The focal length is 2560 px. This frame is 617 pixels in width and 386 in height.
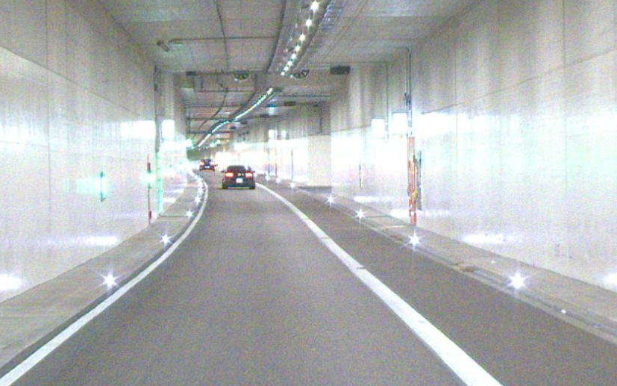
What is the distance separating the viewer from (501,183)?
2054 inches

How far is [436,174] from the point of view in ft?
227

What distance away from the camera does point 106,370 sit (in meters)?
20.1

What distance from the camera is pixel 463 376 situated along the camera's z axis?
788 inches

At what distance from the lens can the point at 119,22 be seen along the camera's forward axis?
160 ft

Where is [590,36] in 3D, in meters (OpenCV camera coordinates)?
(4.05, -2.23, 36.83)

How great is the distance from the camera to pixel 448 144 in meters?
66.1

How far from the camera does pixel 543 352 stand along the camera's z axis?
74.6 ft

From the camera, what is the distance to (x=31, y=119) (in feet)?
103

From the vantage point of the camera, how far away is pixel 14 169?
95.3ft
